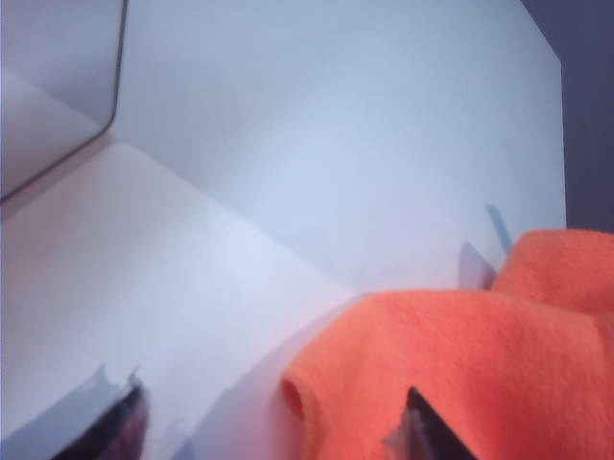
Please say whether the orange cloth at pixel (512, 359) lies to the right of the robot's hand. (yes/no)
=> yes
Looking down the gripper's axis, how far ahead of the tips is the orange cloth at pixel (512, 359) (cm)?
=> 6.3 cm
